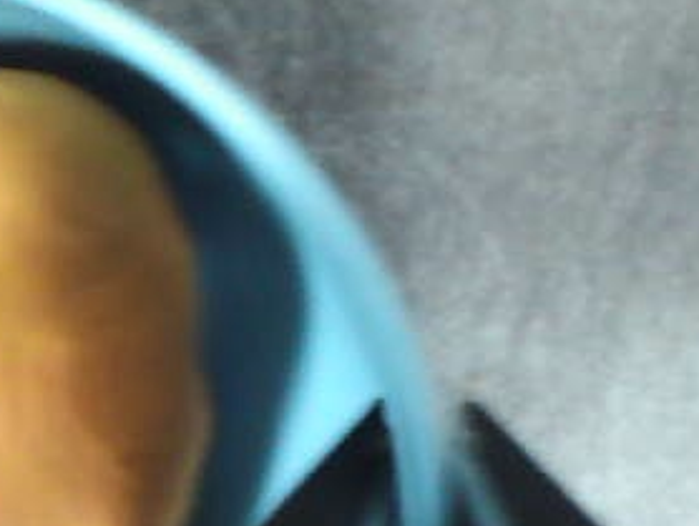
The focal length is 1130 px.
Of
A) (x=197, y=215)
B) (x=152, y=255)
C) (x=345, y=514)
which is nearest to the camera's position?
(x=345, y=514)

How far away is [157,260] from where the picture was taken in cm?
13.1

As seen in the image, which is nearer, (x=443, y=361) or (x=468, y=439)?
(x=468, y=439)

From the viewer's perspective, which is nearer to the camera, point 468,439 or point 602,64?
point 468,439

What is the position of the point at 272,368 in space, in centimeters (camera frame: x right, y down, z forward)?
(-1.0, 1.4, 15.2)

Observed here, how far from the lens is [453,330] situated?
0.17 m

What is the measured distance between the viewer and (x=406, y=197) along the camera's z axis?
0.17 meters

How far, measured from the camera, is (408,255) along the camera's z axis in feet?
0.55

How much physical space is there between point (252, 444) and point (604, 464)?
52 millimetres

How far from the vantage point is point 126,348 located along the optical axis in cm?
12.4

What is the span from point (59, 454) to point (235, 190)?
0.04 meters

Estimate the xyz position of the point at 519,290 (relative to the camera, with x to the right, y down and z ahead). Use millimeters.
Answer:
(25, 4, 164)

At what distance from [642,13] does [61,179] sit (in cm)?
8.3

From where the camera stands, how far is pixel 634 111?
0.517 feet

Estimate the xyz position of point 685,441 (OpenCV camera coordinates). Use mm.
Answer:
(48, 26, 162)

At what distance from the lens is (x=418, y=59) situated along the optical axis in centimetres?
16.3

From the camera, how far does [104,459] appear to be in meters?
0.12

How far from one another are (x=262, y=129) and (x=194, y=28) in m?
0.04

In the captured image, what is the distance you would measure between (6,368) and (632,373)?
3.47 inches

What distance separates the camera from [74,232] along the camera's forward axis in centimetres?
12.3

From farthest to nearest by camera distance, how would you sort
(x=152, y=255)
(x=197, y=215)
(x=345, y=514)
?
(x=197, y=215), (x=152, y=255), (x=345, y=514)

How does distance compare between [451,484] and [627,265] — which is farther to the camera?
[627,265]

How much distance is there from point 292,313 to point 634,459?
5.5 cm
